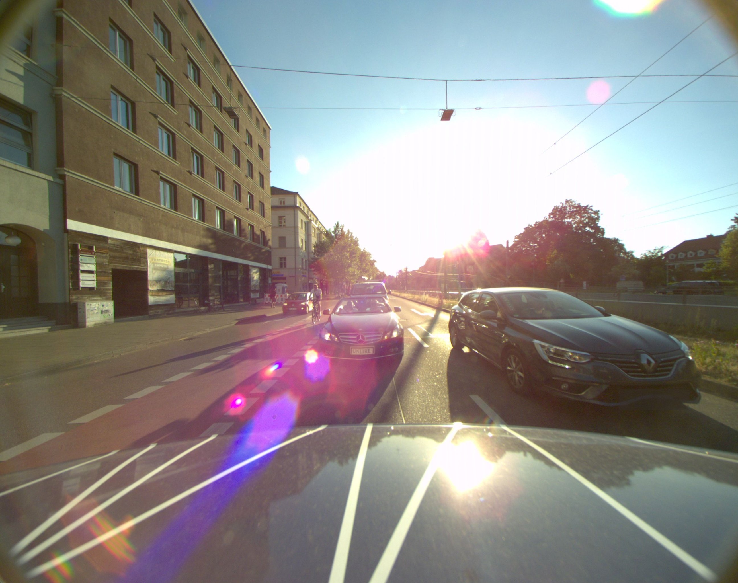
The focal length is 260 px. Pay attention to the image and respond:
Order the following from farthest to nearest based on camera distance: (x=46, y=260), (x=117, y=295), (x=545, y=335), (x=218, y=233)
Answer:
(x=218, y=233), (x=117, y=295), (x=46, y=260), (x=545, y=335)

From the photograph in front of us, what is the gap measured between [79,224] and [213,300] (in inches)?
365

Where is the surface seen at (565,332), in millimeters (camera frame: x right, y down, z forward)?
(2691, 524, 3577)

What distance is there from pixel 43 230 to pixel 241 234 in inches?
571

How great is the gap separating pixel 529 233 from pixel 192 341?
71.9m

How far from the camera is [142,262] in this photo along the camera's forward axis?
13524mm

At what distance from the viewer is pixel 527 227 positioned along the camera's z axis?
63.8 m

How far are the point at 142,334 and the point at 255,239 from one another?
1816 cm

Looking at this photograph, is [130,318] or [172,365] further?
[130,318]

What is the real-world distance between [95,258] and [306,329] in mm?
9676

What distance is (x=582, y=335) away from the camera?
3.26 meters

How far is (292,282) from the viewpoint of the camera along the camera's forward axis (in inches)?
1689

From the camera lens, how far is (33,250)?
992cm

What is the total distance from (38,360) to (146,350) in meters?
2.04

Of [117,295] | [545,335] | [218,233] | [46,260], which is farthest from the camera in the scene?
[218,233]

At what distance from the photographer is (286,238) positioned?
42827 millimetres

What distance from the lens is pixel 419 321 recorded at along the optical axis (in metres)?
12.4

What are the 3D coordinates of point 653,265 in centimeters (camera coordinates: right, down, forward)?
(7320, -757, 6709)

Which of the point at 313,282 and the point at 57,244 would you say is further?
the point at 313,282

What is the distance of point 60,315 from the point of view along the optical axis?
33.2 feet

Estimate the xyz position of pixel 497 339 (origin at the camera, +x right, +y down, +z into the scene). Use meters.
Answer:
(1.95, 0.69, 3.98)

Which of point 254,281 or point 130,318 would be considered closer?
point 130,318

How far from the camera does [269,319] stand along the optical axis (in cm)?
1537
